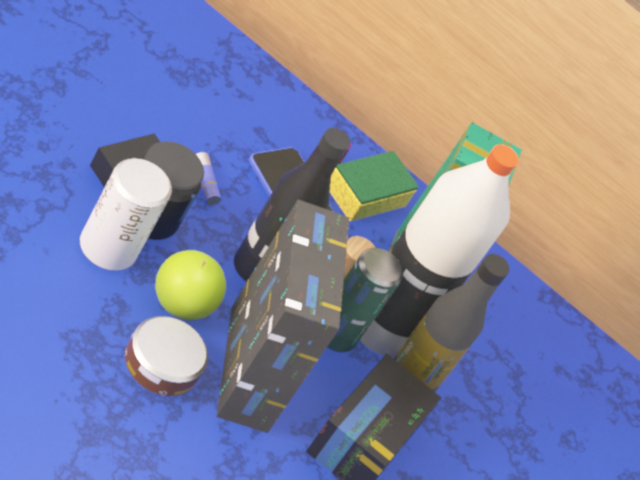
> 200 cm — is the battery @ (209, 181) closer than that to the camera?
No
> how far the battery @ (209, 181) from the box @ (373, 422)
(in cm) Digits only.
37
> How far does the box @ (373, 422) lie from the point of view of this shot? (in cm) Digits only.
230
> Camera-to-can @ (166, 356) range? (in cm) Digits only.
228
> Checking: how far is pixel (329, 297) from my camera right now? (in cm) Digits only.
220
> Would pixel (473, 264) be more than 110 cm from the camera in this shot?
Yes
